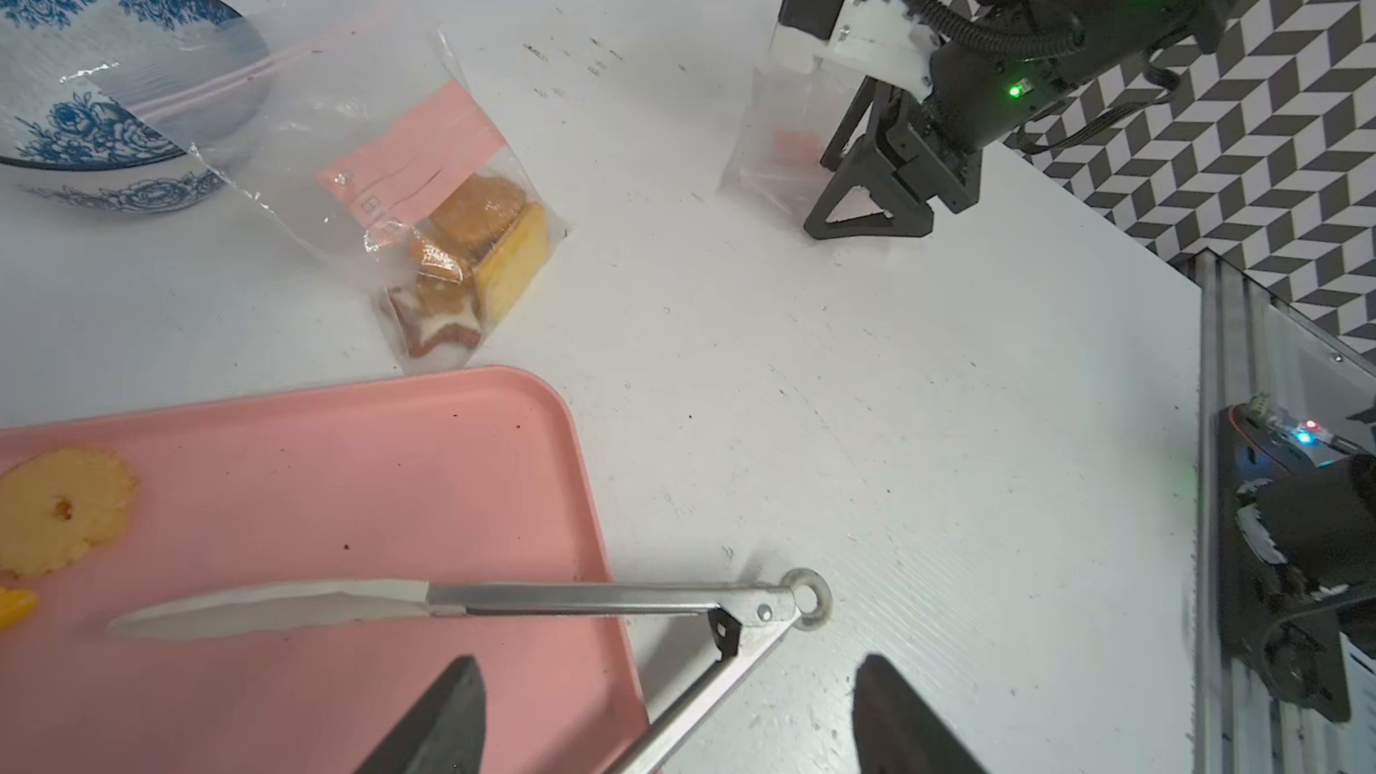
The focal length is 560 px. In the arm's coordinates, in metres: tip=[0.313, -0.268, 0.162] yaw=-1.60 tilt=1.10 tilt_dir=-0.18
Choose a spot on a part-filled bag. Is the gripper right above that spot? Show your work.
Part-filled bag: pixel (414, 157)
Spot straight below the gripper: (534, 716)
Error right in the picture ≈ -0.080 m
Error up in the picture ≈ 0.199 m
Picture right, in the arm's axes = (cos(yaw), sin(yaw)) = (cos(-1.60), sin(-1.60)) = (-0.029, -1.000)
Picture up, in the arm's axes = (-sin(yaw), cos(yaw)) = (1.000, -0.029)
Move = error right · picture right + error up · picture up = -0.080 · (-0.029, -1.000) + 0.199 · (1.000, -0.029) = (0.201, 0.074) m
New position = tip + move = (0.313, -0.268) + (0.201, 0.074) = (0.514, -0.194) m
Distance to move = √(0.201² + 0.074²) = 0.214 m
Lined up (within 0.02 m)? 0.214 ≥ 0.02, so no
